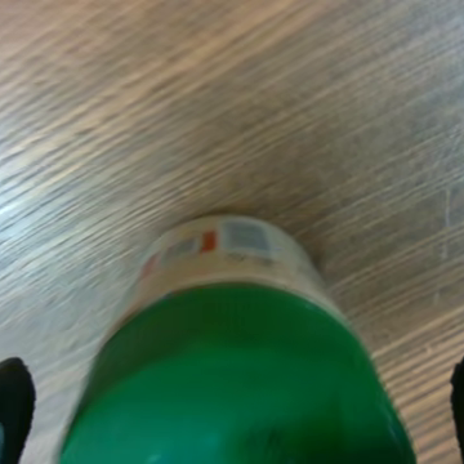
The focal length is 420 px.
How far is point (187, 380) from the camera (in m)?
0.066
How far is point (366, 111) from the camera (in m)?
0.137
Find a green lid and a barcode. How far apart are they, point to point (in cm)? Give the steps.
Green lid: at (233, 380), depth ≈ 6.6 cm
Barcode: at (245, 239), depth ≈ 12.0 cm
Offset in the image plane ≈ 2.2 cm
Depth offset = 12.0 − 6.6 = 5.4 cm
Straight-line distance = √(offset in the image plane² + depth offset²) = √(2.2² + 5.4²) = 5.8 cm
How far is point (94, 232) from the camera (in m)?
0.145
